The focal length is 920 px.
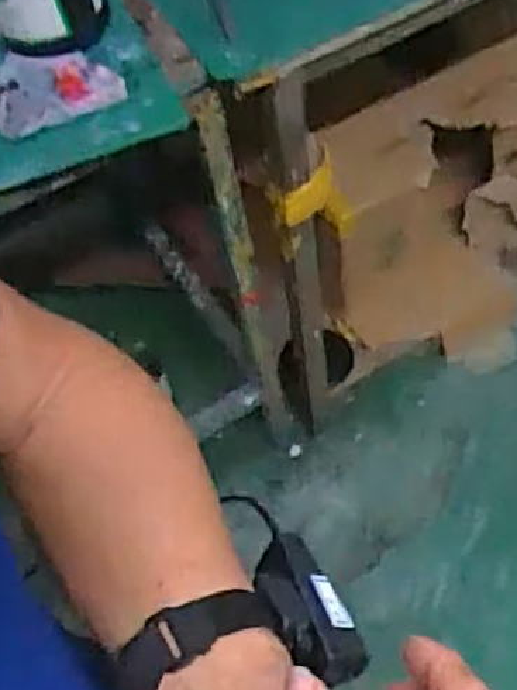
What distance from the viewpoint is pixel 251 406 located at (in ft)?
4.914

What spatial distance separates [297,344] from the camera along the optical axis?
4.759ft

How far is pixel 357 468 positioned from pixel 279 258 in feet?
1.650

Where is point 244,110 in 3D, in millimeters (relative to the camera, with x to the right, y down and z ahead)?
(-13, -247, 1011)

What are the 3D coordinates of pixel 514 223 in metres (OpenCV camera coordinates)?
(0.468, -0.222, 1.673)

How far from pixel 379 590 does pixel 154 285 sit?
676mm

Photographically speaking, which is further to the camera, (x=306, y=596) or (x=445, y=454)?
(x=445, y=454)

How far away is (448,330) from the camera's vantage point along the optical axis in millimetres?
1724

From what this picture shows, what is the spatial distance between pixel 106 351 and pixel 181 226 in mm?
1243

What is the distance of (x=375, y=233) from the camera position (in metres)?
1.493

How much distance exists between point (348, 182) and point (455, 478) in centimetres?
54.0

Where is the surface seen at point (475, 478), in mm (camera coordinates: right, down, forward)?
(382, 235, 1587)

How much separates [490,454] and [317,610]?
1263 millimetres

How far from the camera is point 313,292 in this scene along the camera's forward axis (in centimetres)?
136.6

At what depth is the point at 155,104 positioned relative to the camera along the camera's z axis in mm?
941

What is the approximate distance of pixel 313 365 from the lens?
4.869ft

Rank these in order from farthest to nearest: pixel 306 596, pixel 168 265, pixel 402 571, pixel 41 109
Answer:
pixel 168 265
pixel 402 571
pixel 41 109
pixel 306 596

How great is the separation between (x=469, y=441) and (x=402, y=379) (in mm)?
167

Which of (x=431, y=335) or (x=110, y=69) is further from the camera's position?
(x=431, y=335)

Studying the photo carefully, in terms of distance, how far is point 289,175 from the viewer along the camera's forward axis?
1.114 metres

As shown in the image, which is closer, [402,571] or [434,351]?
[402,571]

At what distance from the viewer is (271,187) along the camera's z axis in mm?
1134

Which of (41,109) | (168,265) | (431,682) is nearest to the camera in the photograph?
(431,682)
